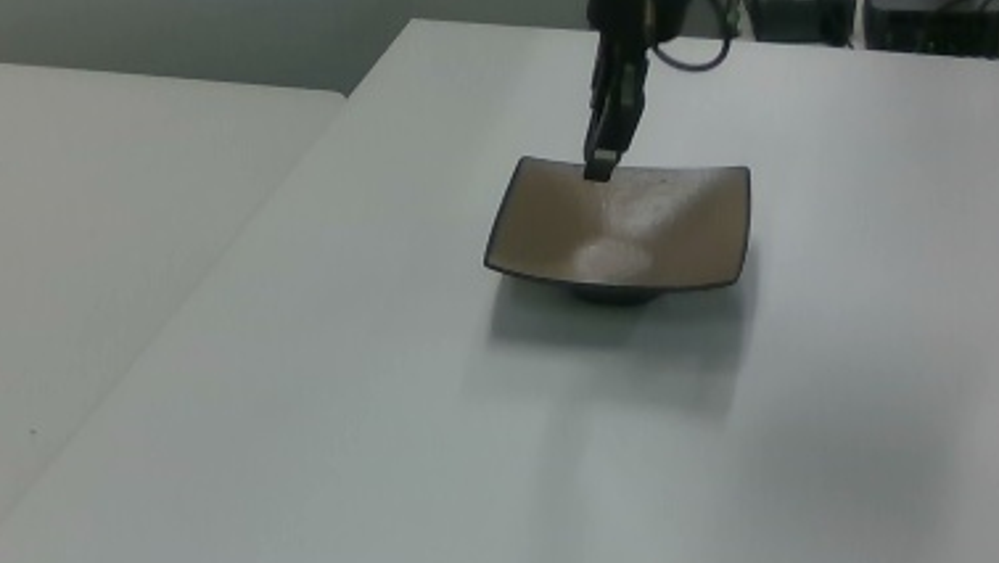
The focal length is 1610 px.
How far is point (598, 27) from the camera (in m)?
1.214
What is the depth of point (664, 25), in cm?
119.8
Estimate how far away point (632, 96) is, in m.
1.208
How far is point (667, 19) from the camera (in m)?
1.195
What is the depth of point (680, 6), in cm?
119.6
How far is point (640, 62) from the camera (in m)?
1.214
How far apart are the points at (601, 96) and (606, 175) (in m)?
0.070
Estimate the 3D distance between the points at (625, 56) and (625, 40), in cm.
1.2
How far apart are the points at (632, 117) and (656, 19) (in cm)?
7.3
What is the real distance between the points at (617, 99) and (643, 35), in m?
0.050
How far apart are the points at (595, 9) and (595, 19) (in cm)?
0.8
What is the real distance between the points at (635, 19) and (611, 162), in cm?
12.8
